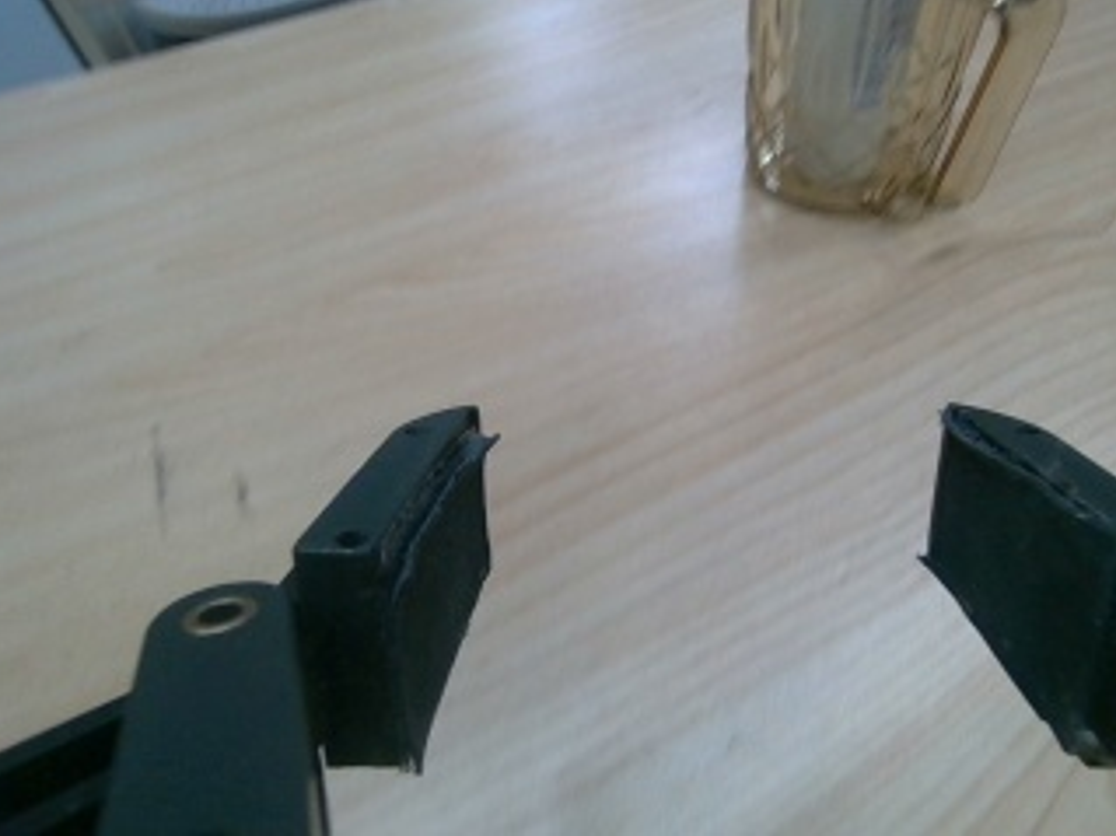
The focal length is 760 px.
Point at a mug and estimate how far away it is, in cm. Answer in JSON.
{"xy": [869, 103], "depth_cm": 23.9}
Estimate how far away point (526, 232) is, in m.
0.277
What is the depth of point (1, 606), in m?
0.191
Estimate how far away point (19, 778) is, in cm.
6.0
